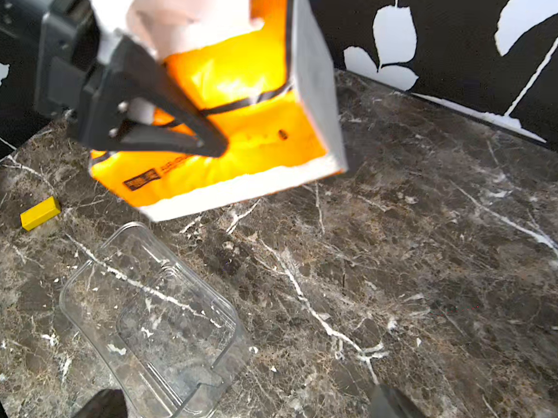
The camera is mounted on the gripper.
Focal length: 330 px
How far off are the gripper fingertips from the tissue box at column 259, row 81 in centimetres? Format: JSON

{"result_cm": 13.3}

